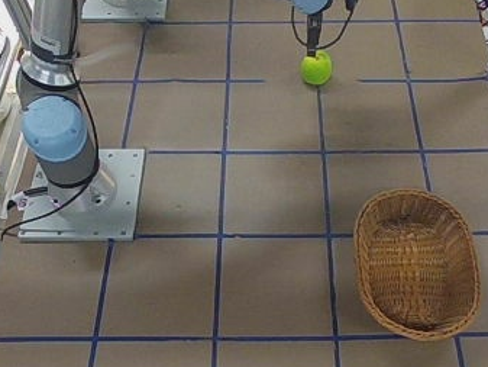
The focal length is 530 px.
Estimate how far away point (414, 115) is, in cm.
135.7
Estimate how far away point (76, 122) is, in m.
1.03
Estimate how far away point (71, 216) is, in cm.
118.3
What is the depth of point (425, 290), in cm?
109.2
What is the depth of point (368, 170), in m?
1.27
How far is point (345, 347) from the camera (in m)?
1.05
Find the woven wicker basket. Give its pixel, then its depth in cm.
(417, 260), 112.7 cm
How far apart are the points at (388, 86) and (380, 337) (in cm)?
70.9
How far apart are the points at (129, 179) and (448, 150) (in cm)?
76.5
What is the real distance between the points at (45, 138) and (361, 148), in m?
0.71
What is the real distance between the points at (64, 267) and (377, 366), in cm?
68.5
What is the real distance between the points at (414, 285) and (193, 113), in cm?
70.3
